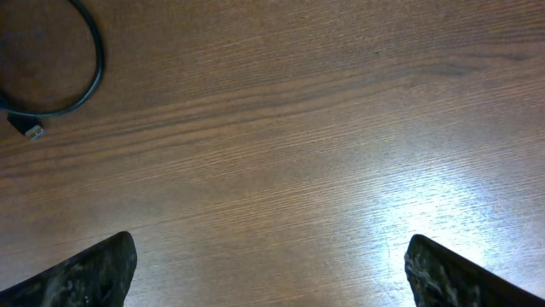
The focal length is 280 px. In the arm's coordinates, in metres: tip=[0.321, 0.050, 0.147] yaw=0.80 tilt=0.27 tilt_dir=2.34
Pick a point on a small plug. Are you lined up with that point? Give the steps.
Small plug: pixel (27, 124)
Going straight down, the gripper lands at: (269, 162)
Gap right in the image ≈ -0.216 m
Gap up in the image ≈ 0.033 m
Image right, in the arm's axes = (cos(yaw), sin(yaw)) = (cos(0.80), sin(0.80)) = (0.697, 0.717)
Image up, in the arm's axes = (-sin(yaw), cos(yaw)) = (-0.717, 0.697)
Move = gap right · image right + gap up · image up = -0.216 · (0.697, 0.717) + 0.033 · (-0.717, 0.697) = (-0.174, -0.132) m
Target = tip + move = (0.321, 0.050) + (-0.174, -0.132) = (0.147, -0.082) m
Distance to move = √((-0.174)² + (-0.132)²) = 0.218 m
Lined up (within 0.02 m)? 0.218 ≥ 0.02, so no
